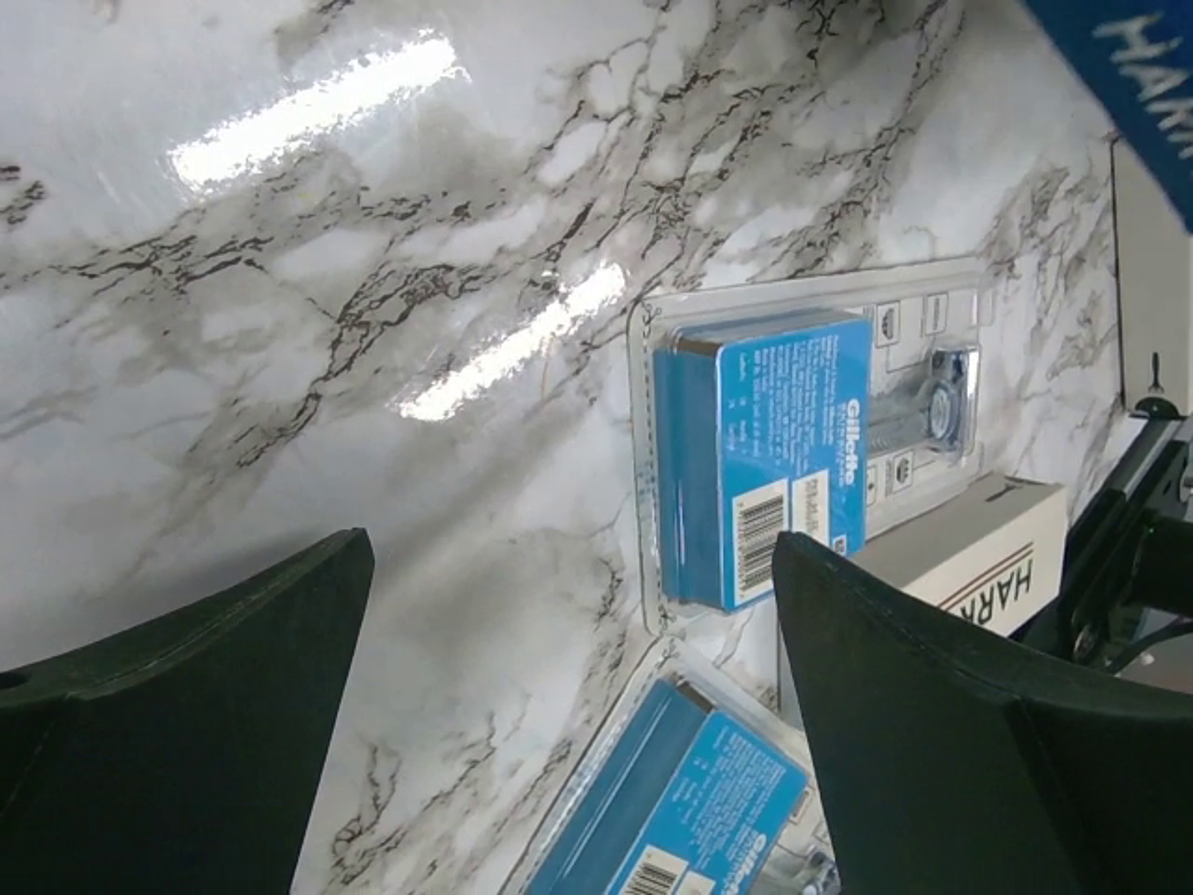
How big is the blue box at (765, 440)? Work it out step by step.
Actual size ≈ 8.3 cm
Edge pixels: (761, 319), (771, 593)
Size in pixels = √((771 - 761)² + (593 - 319)²) = 274 px
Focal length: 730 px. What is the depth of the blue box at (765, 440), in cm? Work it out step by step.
Depth = focal length · actual size / size in pixels = 730 · 8.3 / 274 = 22.1 cm
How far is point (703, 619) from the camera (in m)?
0.242
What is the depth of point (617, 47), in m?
0.183
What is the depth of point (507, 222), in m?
0.173
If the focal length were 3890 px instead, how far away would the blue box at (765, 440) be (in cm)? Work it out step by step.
Depth = focal length · actual size / size in pixels = 3890 · 8.3 / 274 = 117.8 cm
